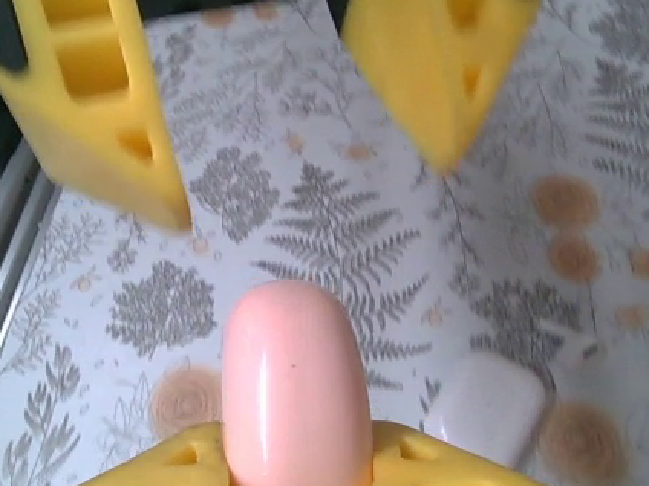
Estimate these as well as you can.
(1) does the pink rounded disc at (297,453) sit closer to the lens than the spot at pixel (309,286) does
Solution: Yes.
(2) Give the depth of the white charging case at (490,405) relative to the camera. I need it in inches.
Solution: About 11.3 in.
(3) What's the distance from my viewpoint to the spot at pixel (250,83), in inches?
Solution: About 17.2 in.
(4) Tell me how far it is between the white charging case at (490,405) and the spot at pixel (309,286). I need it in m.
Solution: About 0.219 m.
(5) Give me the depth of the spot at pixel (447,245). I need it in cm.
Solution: About 35.8 cm.
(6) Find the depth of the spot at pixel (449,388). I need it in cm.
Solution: About 29.4 cm.
